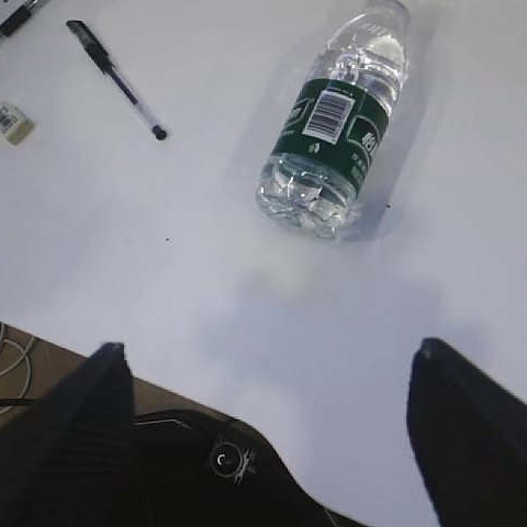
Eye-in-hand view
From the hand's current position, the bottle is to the right.
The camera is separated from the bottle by 12.4 inches.
